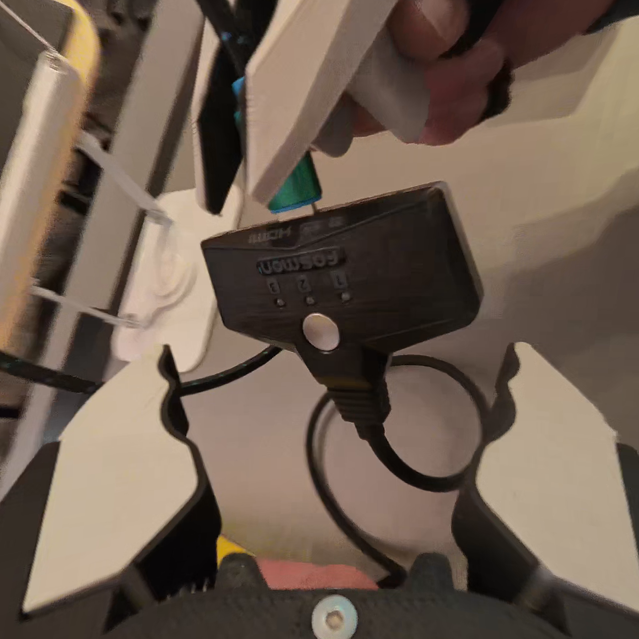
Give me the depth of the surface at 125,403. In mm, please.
93 millimeters

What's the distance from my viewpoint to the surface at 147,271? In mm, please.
496 millimeters

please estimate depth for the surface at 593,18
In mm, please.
168 millimeters

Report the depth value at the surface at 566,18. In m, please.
0.163 meters

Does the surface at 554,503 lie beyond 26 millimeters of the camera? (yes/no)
yes

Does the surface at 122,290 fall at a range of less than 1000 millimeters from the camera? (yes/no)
yes

